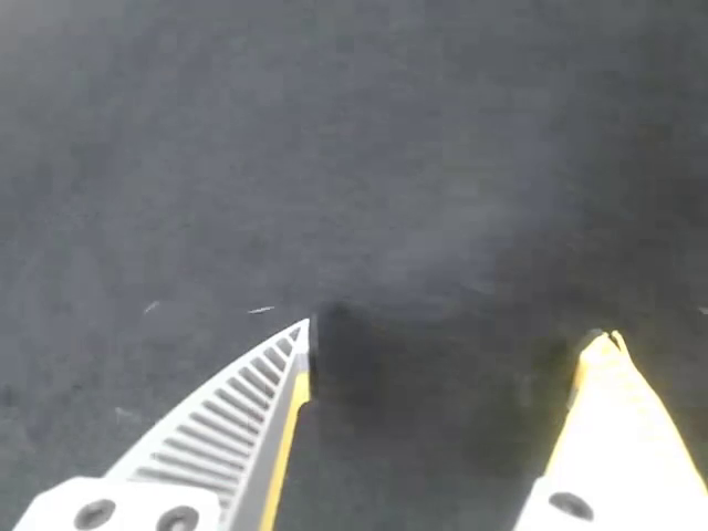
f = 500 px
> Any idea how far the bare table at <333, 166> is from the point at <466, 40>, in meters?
0.038 meters
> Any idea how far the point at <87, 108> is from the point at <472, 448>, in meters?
0.125 meters
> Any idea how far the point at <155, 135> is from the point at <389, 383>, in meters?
0.081 meters
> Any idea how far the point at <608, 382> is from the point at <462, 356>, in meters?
0.034 meters
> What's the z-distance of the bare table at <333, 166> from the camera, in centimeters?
11.3 centimeters
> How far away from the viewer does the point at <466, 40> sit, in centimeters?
10.5 centimeters
